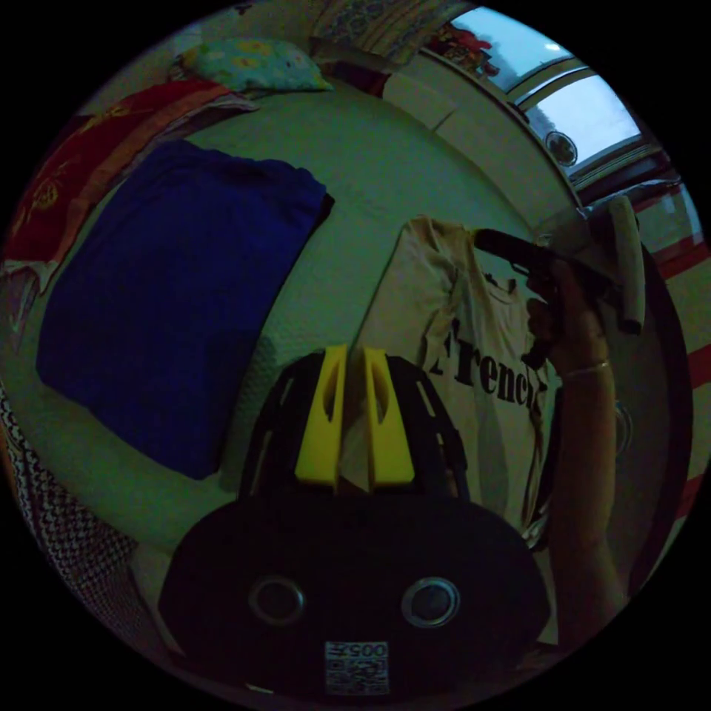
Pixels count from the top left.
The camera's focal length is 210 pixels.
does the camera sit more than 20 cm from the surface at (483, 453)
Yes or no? Yes
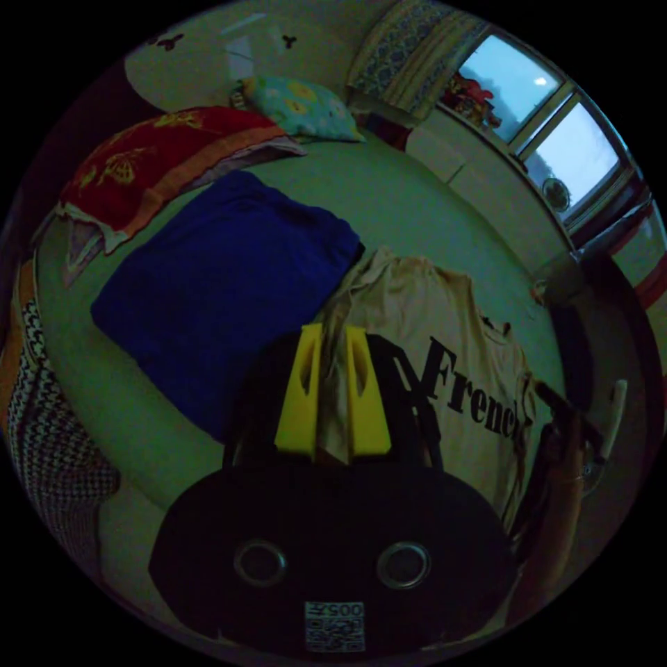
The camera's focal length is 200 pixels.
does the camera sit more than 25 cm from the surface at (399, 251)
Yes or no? Yes
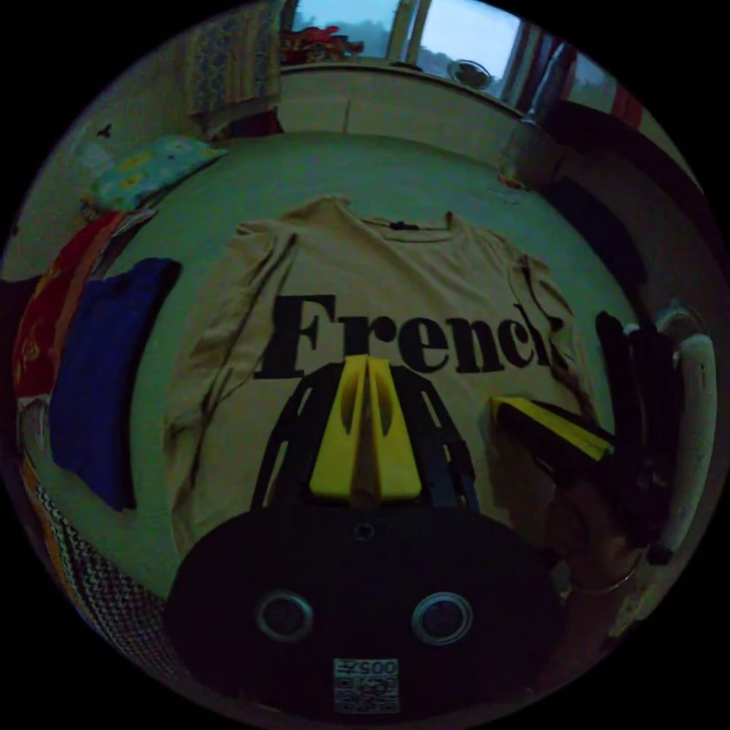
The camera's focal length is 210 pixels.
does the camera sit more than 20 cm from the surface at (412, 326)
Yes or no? Yes
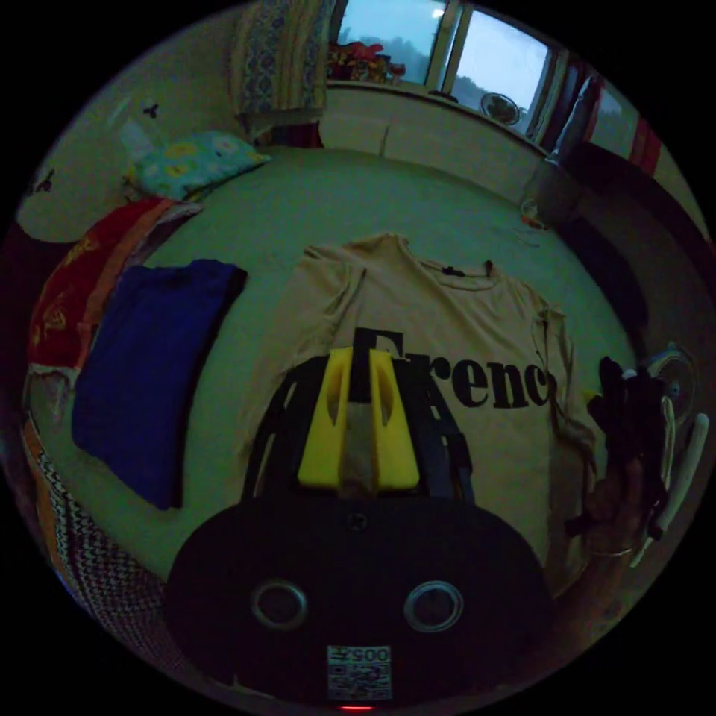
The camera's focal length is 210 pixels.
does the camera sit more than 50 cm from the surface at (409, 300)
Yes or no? No
